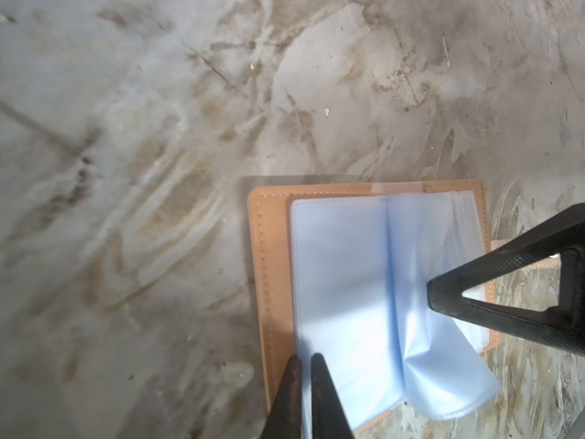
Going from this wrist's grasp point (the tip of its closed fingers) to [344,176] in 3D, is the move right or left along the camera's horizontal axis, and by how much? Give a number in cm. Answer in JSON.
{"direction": "right", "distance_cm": 1.9}

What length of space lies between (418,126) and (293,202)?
96mm

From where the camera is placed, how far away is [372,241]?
0.367ft

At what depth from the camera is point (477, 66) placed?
0.174 m

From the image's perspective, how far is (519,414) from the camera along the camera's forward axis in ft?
0.567

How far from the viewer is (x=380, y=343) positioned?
11.0cm

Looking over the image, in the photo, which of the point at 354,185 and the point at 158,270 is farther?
the point at 354,185

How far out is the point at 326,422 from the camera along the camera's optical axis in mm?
62

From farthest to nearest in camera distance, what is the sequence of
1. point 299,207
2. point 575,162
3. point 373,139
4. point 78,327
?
point 575,162 > point 373,139 > point 299,207 > point 78,327

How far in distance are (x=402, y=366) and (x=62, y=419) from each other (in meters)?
0.126

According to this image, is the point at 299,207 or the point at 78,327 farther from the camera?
the point at 299,207

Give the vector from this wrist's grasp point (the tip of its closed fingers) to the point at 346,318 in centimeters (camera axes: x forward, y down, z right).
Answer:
(1.0, -1.4, 1.8)

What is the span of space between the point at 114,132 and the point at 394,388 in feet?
0.482

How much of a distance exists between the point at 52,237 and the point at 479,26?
26.6 cm

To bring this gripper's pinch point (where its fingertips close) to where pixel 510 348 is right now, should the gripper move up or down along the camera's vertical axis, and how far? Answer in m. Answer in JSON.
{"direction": "down", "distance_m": 0.037}

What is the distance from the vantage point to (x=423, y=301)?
0.391ft

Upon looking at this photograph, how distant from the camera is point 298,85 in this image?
0.355 feet

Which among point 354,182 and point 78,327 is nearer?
point 78,327

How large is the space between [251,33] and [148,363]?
0.116 metres

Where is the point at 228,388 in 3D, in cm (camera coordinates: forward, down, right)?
(8.7, 5.6, -2.2)

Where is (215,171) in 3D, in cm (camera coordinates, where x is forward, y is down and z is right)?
(9.1, -1.6, -2.7)

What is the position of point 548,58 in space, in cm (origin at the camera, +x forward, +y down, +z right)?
(23.2, -14.7, 25.1)

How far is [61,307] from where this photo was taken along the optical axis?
0.071 metres

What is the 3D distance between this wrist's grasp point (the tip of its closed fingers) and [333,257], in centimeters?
4.1

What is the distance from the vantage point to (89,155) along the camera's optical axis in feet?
0.250

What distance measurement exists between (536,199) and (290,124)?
0.776 feet

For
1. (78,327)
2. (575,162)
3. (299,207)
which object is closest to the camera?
(78,327)
